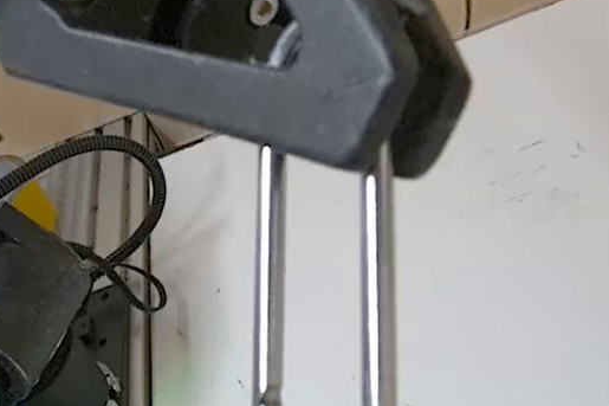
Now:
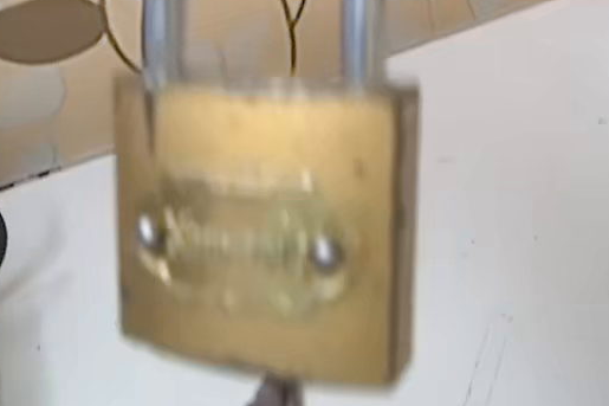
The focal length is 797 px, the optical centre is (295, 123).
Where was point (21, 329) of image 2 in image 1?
[199, 274]
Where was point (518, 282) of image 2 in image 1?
out of view
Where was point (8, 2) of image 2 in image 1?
out of view
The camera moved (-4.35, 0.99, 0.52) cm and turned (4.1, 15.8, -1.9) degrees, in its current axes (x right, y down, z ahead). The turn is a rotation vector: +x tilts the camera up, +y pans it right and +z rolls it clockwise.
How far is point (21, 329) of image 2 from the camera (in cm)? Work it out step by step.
In image 1: (199, 274)
Lens distortion: small, but non-square pixels can throw off triangulation
Depth ≈ 52.1 cm
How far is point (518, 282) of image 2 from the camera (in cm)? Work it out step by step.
In image 1: out of view, so can't triangulate
Depth ≈ 50.1 cm
